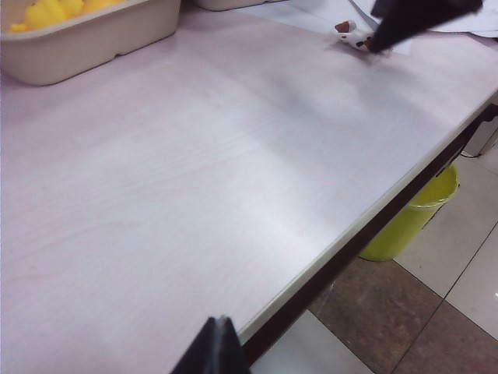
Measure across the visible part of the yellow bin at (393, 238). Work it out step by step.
Actual span ≈ 31.8 cm
Edge pixels: (372, 259), (457, 173)
Span in the image = √((457 - 372)² + (259 - 173)²) = 121 px
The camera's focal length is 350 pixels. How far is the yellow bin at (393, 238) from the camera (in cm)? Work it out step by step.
Distance = focal length · actual span / span in the image = 350 · 31.8 / 121 = 92.0 cm
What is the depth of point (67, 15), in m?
0.281
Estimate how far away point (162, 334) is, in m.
0.161
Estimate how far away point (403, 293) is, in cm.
94.3
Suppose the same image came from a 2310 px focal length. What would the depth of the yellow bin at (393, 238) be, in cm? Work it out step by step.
Distance = focal length · actual span / span in the image = 2310 · 31.8 / 121 = 607.1 cm
